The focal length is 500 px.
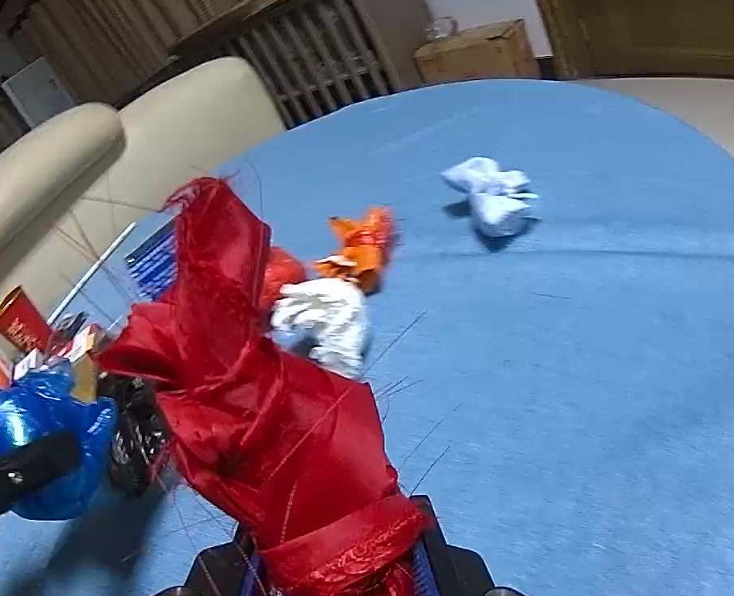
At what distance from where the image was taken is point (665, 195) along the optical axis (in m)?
0.29

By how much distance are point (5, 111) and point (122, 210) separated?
4.24 m

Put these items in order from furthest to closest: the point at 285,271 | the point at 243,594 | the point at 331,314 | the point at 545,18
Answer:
the point at 545,18
the point at 285,271
the point at 331,314
the point at 243,594

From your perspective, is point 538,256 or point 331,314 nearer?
point 331,314

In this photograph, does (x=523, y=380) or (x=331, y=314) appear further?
(x=331, y=314)

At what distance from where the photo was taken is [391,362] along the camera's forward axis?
274 millimetres

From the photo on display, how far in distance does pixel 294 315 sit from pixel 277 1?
2.12m

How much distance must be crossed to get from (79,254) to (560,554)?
0.81m

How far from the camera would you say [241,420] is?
9.0 cm

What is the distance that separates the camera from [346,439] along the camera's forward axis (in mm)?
96

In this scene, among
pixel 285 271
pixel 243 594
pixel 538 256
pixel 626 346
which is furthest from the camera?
pixel 285 271

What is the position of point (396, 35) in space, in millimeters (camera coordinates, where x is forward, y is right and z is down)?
(2031, 151, -1208)

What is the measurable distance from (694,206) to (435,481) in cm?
24.9

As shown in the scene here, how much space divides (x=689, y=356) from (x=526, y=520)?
0.368 ft

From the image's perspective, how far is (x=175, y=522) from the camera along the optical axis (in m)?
0.24

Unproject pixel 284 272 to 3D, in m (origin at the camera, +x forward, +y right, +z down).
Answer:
(0.335, -0.056, -0.018)

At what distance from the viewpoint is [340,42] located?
1.97m

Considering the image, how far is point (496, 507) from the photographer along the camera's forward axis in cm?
18.3

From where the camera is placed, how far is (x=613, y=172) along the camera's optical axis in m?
0.34

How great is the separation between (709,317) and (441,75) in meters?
2.17

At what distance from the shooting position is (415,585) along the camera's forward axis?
8.8 cm

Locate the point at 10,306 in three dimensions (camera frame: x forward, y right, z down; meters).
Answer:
(0.494, -0.437, -0.006)

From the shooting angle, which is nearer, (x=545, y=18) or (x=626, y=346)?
(x=626, y=346)
